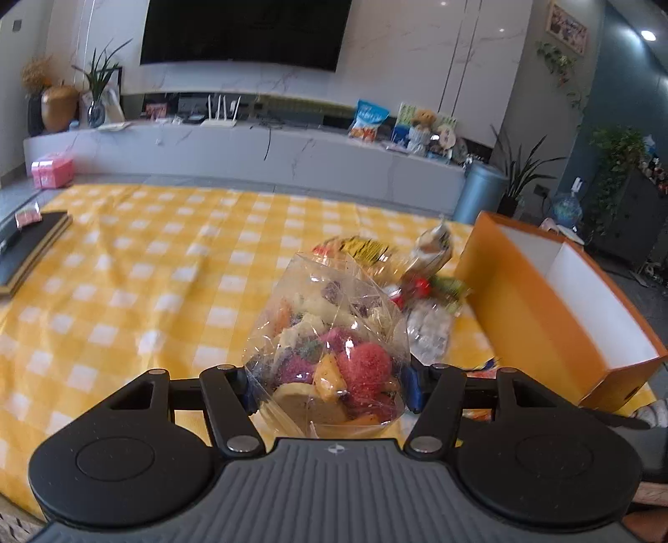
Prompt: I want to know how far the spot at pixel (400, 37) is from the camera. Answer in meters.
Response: 1.44 m

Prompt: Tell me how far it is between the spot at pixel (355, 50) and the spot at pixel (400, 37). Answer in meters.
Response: 0.29 m

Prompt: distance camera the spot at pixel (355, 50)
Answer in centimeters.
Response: 149 cm

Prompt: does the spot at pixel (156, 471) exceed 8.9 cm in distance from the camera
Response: No

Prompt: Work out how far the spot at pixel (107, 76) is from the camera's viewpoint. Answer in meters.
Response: 1.28 m

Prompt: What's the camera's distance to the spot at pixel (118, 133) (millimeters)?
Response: 1409 mm

